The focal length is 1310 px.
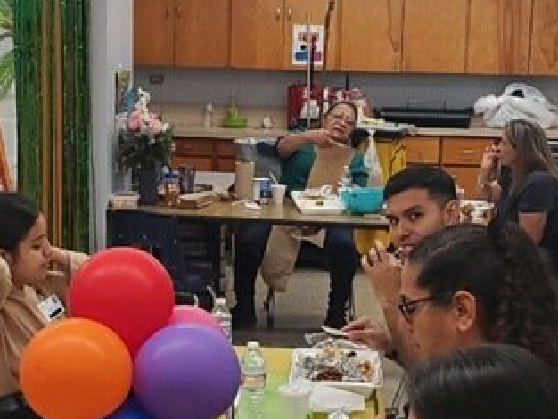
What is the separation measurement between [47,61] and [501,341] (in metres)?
4.36

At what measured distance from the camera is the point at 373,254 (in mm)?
3865

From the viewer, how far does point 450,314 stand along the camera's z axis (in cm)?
273

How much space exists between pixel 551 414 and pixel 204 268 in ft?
19.2

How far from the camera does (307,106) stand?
33.3ft

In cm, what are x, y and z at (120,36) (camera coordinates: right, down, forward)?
(-88, -96, 732)

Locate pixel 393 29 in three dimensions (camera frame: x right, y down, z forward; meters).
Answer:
(0.92, -1.45, 10.65)

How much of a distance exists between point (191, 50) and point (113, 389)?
28.0ft

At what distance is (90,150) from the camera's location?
6819 mm

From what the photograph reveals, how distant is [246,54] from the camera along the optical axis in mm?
10807

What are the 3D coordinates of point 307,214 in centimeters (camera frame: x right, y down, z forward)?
(16, 3, 719)

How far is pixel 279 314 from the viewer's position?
837 cm

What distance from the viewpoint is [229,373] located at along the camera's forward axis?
8.54ft

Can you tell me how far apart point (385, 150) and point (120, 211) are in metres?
3.31

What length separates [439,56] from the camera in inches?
419

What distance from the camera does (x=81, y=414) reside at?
2491mm

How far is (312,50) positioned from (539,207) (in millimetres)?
4488

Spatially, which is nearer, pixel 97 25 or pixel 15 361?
pixel 15 361

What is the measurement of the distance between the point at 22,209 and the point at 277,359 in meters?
1.03
